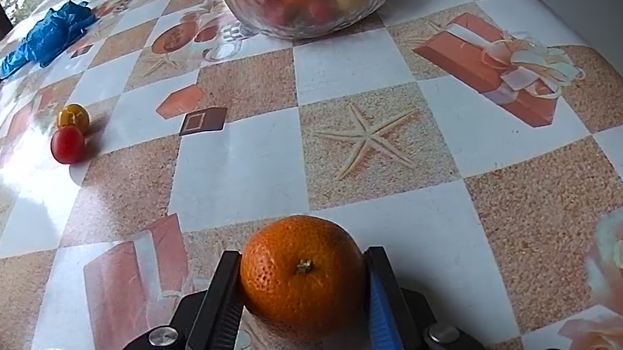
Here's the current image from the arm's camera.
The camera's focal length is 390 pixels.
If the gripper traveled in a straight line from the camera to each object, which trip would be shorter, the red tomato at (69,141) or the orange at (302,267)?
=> the orange
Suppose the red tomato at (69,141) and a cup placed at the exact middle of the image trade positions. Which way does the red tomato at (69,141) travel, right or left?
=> right
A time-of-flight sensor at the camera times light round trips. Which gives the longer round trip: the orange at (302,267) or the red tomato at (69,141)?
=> the red tomato
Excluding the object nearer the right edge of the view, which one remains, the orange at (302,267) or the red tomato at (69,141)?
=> the red tomato
